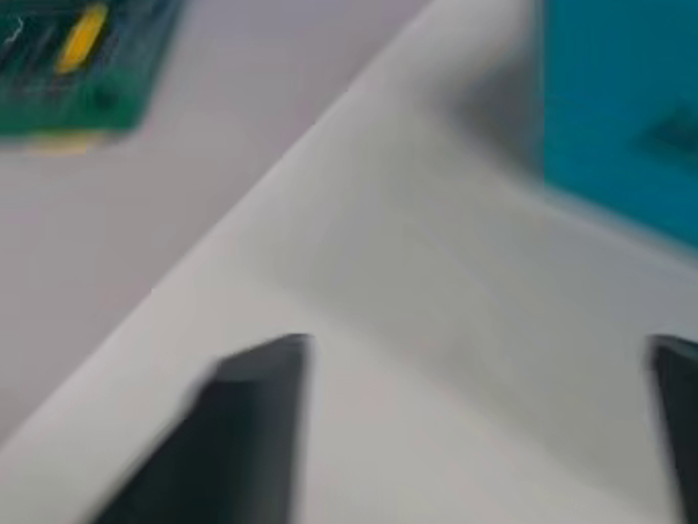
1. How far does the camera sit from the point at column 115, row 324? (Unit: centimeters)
That's 27 centimeters.
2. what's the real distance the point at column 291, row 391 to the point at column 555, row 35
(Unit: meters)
Best guess: 0.19 meters.
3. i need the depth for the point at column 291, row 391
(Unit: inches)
Maybe 4 inches.
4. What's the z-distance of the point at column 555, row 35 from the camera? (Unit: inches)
It's about 10 inches away.
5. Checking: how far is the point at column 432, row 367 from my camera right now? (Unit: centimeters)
The point at column 432, row 367 sits about 24 centimeters away.
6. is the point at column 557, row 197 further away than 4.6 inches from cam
Yes.
